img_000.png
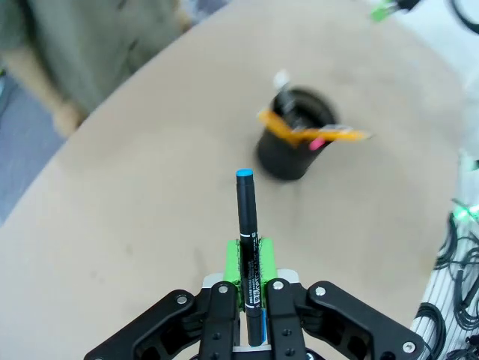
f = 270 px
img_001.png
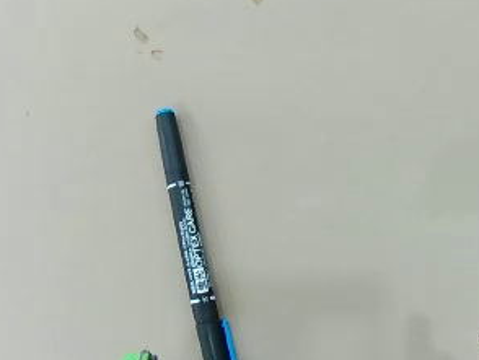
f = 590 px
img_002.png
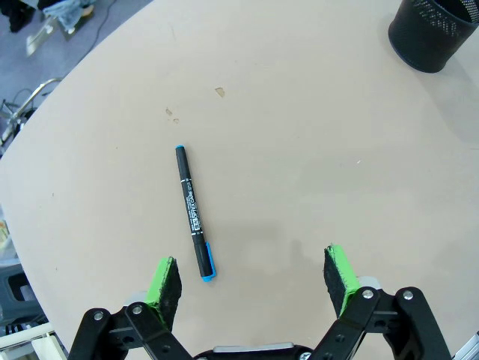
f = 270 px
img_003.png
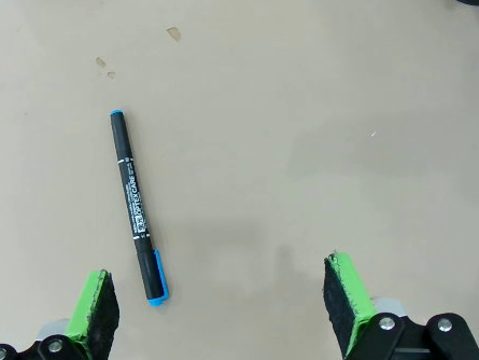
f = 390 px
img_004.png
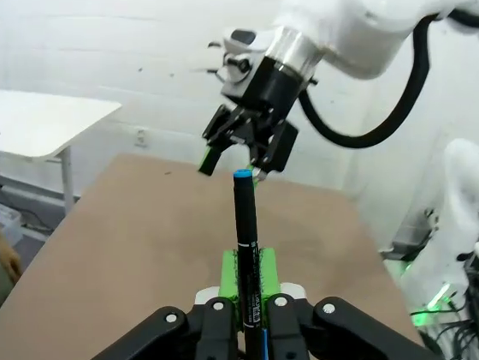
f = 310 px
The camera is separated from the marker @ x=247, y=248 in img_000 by 0.128 m.
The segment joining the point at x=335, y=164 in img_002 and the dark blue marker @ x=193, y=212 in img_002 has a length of 0.139 m.
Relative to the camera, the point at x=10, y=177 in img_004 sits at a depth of 1.925 m.
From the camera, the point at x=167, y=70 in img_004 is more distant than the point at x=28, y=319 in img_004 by 1.304 m.
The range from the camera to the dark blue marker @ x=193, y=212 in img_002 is 0.248 m.
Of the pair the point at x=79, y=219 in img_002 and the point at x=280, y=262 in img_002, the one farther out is the point at x=79, y=219 in img_002.
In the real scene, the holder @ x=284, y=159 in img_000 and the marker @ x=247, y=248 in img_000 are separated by 0.208 m, point to point.
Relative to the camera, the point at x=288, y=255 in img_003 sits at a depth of 0.244 m.
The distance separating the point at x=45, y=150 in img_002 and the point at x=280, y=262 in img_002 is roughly 0.330 m.
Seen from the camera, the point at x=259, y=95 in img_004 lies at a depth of 0.353 m.
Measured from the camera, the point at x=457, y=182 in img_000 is 0.581 m away.
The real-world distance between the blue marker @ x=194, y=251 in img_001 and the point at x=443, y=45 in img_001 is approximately 0.141 m.
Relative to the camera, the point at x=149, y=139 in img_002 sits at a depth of 0.274 m.
